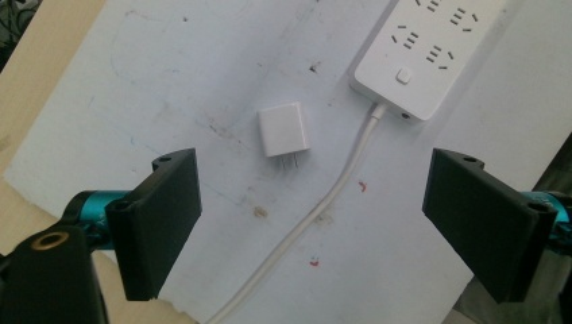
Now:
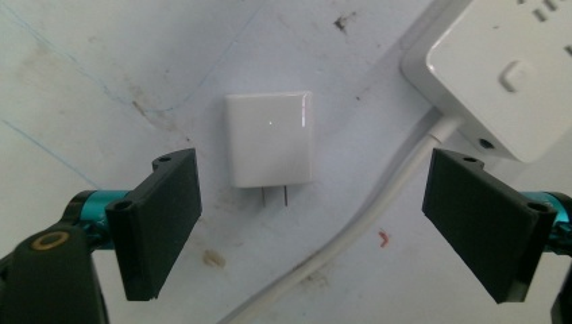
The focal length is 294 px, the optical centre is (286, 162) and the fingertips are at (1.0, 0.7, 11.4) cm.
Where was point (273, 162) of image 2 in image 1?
[285, 141]
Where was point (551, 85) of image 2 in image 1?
[424, 77]
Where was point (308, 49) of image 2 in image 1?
[298, 84]
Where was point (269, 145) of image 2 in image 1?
[281, 132]
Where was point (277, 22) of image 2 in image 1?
[280, 74]
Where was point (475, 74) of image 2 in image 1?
[382, 79]
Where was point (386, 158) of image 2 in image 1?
[352, 135]
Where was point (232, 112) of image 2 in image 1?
[261, 119]
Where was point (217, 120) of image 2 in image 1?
[255, 128]
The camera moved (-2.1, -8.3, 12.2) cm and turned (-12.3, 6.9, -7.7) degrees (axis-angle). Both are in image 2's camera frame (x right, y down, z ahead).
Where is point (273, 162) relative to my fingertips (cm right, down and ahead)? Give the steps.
Same point in image 1: (285, 141)
Lens distortion: small
Corrected for the turn = (285, 141) rotated by (12.3, -6.9, 7.7) degrees = (256, 73)
Disparity in y = 73 - 162 = -89 px
Pixels from centre = 73 - 162 = -89 px
Depth = (focal length * move down - pixels from centre * move ahead) / disparity = (294 * (-8.3) - (-89) * 12.2) / (-89) = (-2440.2 - (-1085.8)) / (-89) = -1354.4 / (-89) = 15.2 cm
Right of the camera = (x - centre x) * depth / focal length = (273 - 286) * 15.2 / 294 = -0.7 cm
Down from the camera = (y - centre y) * depth / focal length = (162 - 162) * 15.2 / 294 = 0.0 cm
Offset = (right, down, depth) - fingertips = (-0.7, 0.0, 15.2) - (1.0, 0.7, 11.4) = (-1.7, -0.7, 3.8) cm
Would closing now pinch that exact spot? no
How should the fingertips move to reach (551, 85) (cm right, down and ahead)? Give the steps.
Same point in image 1: (424, 77)
Lens distortion: small
Corrected for the turn = (424, 77) rotated by (12.3, -6.9, 7.7) degrees = (407, 28)
Disparity in x = 407 - 551 = -144 px
Pixels from centre = 407 - 286 = 121 px
Depth = (focal length * move right - pixels from centre * move ahead) / disparity = (294 * (-2.1) - 121 * 12.2) / (-144) = (-617.4 - 1476.2) / (-144) = -2093.6 / (-144) = 14.5 cm
Right of the camera = (x - centre x) * depth / focal length = (551 - 286) * 14.5 / 294 = 13.1 cm
Down from the camera = (y - centre y) * depth / focal length = (85 - 162) * 14.5 / 294 = -3.8 cm
Offset = (right, down, depth) - fingertips = (13.1, -3.8, 14.5) - (1.0, 0.7, 11.4) = (12.1, -4.5, 3.1) cm
Would closing now pinch that exact spot? no
